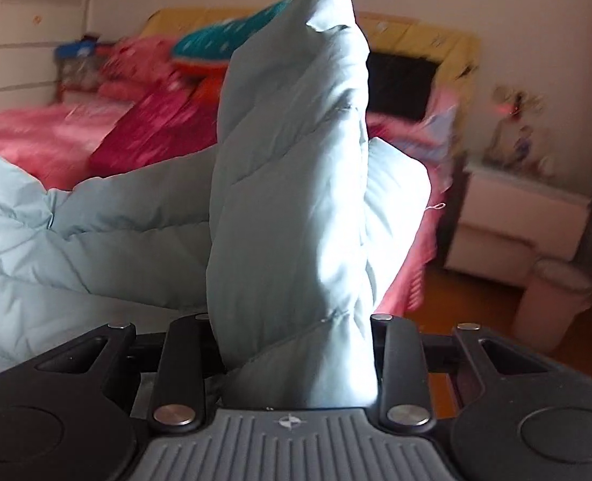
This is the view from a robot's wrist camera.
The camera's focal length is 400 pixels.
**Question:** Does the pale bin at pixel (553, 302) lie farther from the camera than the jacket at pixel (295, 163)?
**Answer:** yep

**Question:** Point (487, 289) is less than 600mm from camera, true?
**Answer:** nope

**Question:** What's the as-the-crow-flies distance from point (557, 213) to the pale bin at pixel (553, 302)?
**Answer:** approximately 38.0cm

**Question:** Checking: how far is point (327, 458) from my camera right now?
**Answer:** approximately 5.1cm

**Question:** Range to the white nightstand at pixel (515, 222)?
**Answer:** approximately 136.9cm

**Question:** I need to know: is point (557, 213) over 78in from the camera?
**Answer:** nope

